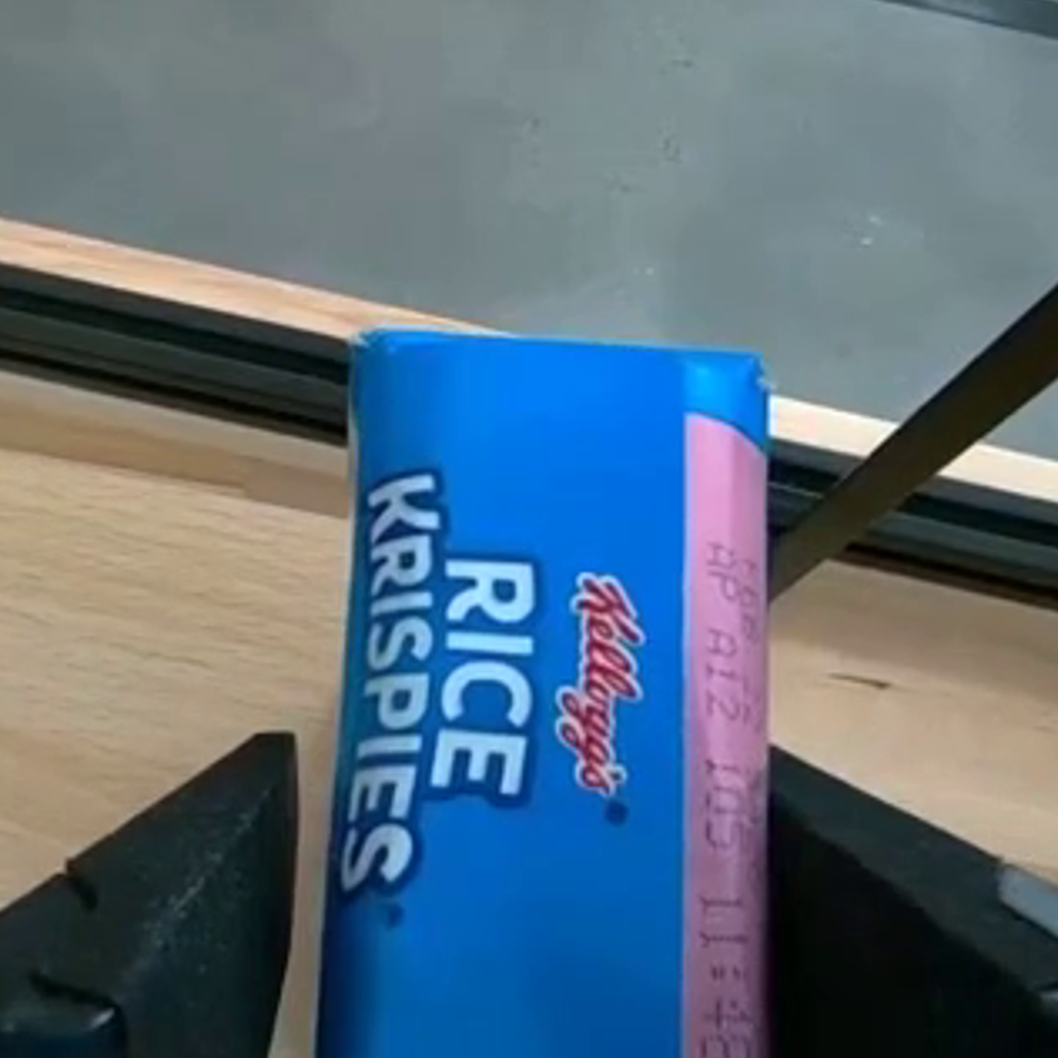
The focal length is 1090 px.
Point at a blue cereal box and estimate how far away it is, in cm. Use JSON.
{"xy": [540, 1039], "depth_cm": 7.8}
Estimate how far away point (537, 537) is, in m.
0.089
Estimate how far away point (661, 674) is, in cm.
8.5
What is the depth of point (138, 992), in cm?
6.0
